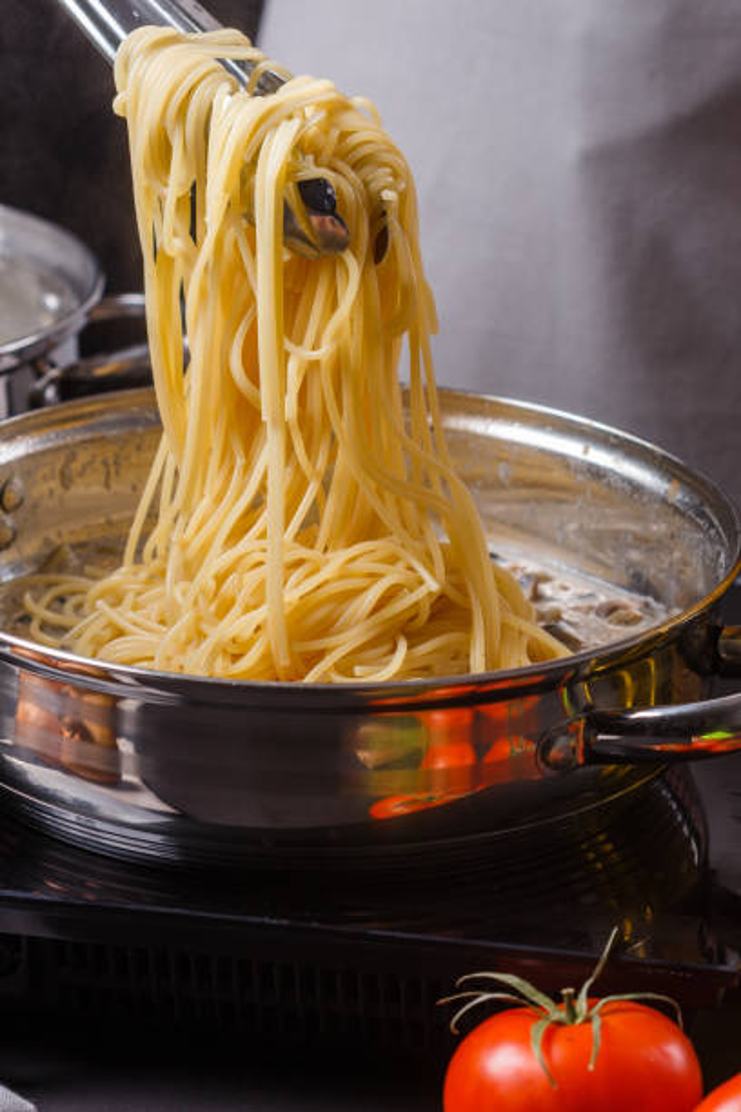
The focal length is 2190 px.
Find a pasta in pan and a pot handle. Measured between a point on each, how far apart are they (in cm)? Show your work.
Pasta in pan: pixel (284, 409), depth ≈ 66.9 cm
Pot handle: pixel (98, 364), depth ≈ 92.3 cm
Offset across the image ≈ 9.5 cm
Depth offset = 92.3 − 66.9 = 25.4 cm
Straight-line distance = √(offset across the image² + depth offset²) = √(9.5² + 25.4²) = 27.1 cm
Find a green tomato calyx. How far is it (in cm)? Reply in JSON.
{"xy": [549, 1005], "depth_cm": 57.6}
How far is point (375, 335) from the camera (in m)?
0.675
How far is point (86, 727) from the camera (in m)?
0.606
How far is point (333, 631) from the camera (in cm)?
68.3
